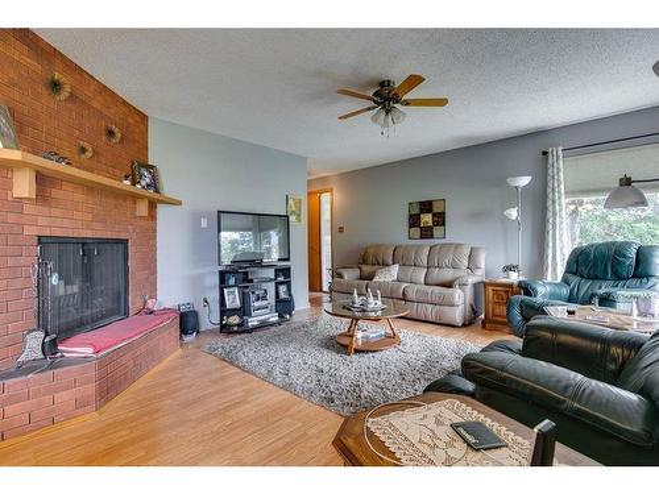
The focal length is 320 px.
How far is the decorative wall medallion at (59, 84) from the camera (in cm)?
225.0
